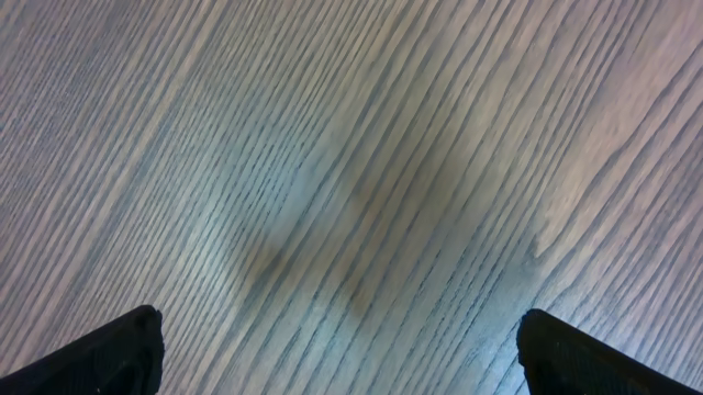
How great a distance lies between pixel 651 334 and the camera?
194 millimetres

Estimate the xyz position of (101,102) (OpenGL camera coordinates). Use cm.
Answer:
(-13.6, 5.2, -19.4)

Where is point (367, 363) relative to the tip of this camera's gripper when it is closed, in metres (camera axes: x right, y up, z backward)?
(0.011, -0.056, -0.098)

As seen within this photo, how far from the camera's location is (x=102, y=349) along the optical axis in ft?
0.233

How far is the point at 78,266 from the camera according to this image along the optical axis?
0.635 ft

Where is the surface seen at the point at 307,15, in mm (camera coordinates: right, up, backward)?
(-23, 99, -195)

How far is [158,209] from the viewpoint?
0.194 m

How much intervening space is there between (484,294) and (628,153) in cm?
11.2

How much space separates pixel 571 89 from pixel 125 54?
246 millimetres

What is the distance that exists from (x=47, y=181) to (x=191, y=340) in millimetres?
118

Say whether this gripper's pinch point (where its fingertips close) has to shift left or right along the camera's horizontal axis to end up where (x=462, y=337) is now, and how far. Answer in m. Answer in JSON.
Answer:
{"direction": "right", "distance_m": 0.063}

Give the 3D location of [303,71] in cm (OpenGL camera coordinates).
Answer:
(-2.4, 6.8, -19.5)

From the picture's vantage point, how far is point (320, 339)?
0.634ft

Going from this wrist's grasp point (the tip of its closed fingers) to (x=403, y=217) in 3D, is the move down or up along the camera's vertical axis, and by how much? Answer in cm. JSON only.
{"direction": "up", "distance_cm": 2.3}

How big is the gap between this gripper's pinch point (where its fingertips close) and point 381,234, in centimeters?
10.2

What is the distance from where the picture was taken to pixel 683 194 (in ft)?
0.639

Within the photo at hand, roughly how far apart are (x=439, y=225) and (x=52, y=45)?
9.24 inches

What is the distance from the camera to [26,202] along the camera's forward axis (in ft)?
0.635

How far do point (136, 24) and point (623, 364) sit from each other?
246mm

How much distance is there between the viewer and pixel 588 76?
19.5 centimetres

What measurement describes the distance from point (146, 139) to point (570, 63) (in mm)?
237

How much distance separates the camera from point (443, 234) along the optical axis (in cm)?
19.4
